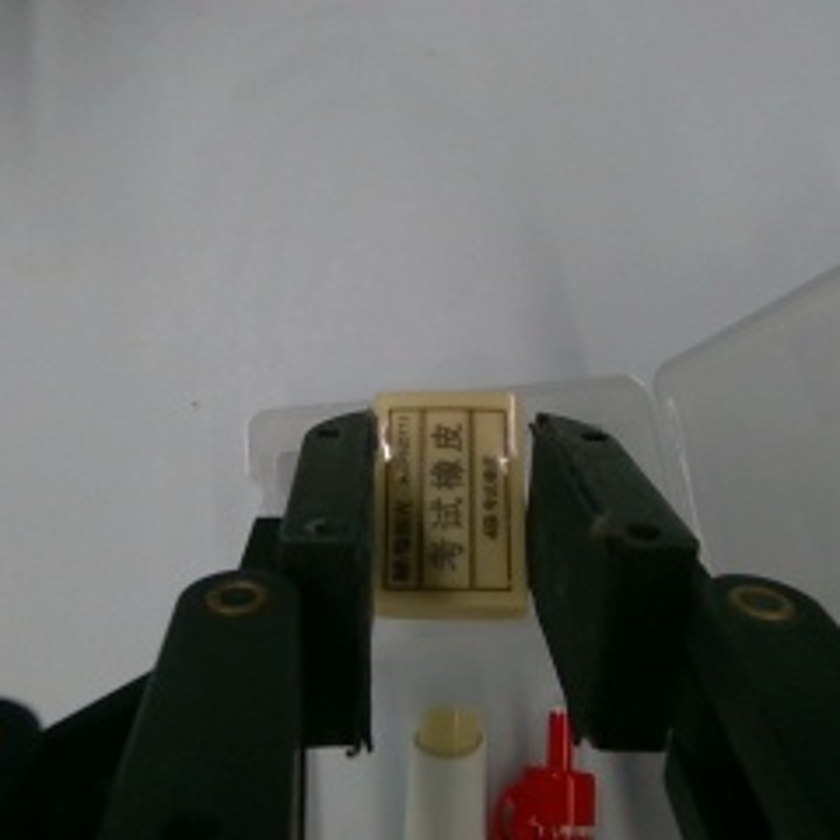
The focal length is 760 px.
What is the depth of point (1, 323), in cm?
16.6
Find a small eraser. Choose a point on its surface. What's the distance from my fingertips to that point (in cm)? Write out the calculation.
Where the fingertips would meet: pixel (437, 464), depth ≈ 11.2 cm
Small eraser: pixel (446, 474), depth ≈ 9.2 cm
Forward = object depth - fingertip depth = 9.2 - 11.2 = -2.0 cm
Right of the fingertips ≈ 0.0 cm
Down from the fingertips ≈ 0.0 cm
Distance = √(forward² + right² + down²) = √((-2.0)² + 0.0² + 0.0²) = 2.0 cm
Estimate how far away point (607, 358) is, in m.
0.158
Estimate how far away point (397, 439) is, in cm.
9.4
